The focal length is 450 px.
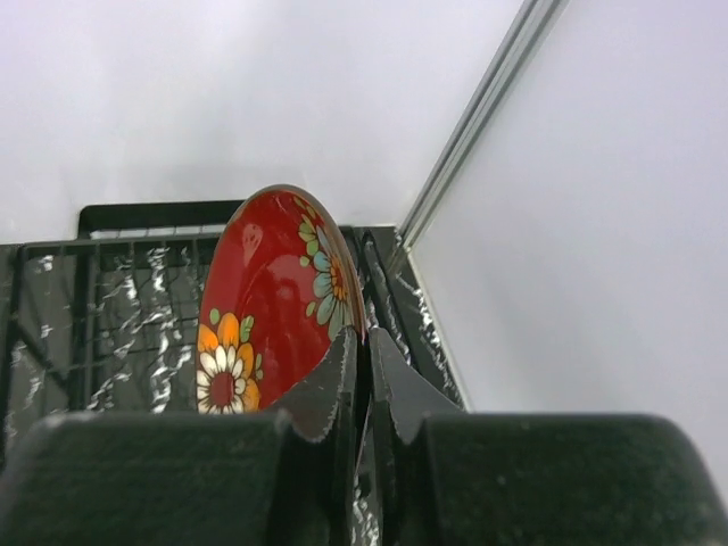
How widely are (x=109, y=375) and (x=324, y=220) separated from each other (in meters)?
0.47

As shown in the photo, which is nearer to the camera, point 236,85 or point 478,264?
point 236,85

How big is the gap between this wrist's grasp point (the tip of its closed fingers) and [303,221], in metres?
0.07

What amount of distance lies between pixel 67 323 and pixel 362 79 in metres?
0.46

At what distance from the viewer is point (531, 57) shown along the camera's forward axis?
1.632ft

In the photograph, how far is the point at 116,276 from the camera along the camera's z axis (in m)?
0.58

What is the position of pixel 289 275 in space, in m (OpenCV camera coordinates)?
(-0.038, -0.001, 0.214)

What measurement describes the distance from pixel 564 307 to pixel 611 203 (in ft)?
0.41

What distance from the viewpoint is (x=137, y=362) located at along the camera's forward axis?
0.53 m

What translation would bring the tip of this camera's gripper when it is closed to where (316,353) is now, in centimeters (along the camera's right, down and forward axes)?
(-2.1, 1.4, 5.1)

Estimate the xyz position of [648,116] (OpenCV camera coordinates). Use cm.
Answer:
(24.6, -14.1, 38.6)

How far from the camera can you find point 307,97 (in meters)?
0.50

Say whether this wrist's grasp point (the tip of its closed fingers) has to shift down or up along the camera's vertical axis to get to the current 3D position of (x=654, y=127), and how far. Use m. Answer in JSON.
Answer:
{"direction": "up", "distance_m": 0.150}

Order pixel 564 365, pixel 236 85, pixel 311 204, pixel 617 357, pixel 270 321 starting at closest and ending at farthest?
pixel 311 204, pixel 270 321, pixel 617 357, pixel 236 85, pixel 564 365

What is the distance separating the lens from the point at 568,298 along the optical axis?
0.49 metres

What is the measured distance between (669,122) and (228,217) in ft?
1.71

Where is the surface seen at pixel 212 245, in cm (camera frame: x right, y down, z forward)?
(-22.9, -4.8, 65.0)

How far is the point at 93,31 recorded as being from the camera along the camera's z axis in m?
0.39

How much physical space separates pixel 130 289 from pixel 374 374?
0.57 m

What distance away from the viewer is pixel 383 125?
0.57 meters

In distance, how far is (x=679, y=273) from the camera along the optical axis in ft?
1.23

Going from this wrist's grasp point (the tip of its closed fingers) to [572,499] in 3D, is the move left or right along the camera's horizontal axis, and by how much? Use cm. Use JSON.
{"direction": "right", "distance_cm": 1.6}

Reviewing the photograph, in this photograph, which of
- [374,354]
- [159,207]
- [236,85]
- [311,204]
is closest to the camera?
[374,354]

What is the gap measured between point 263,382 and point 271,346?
19 millimetres

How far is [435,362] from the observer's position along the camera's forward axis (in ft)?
2.13

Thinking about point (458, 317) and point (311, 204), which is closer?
point (311, 204)

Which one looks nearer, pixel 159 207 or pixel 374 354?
pixel 374 354
